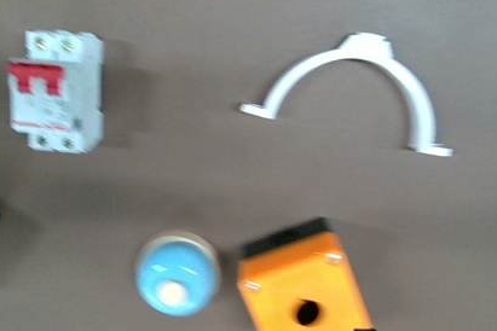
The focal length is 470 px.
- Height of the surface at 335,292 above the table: 6.3 cm.
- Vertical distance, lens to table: 34.9 cm.
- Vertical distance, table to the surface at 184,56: 0.0 cm.
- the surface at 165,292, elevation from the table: 4.0 cm.
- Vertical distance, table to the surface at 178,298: 4.0 cm.
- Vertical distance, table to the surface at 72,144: 4.4 cm.
